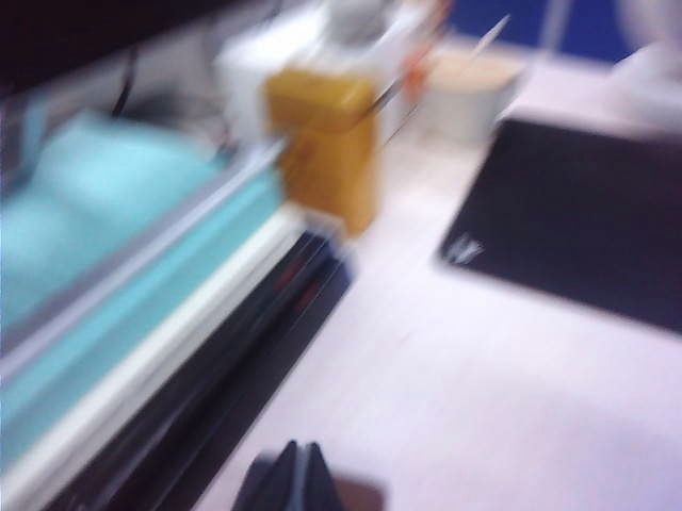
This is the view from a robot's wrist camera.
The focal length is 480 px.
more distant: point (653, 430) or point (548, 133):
point (548, 133)
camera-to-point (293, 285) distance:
32.5 cm
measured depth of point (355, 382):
31.4 cm
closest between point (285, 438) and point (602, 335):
point (285, 438)
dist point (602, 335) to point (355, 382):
17.8 cm
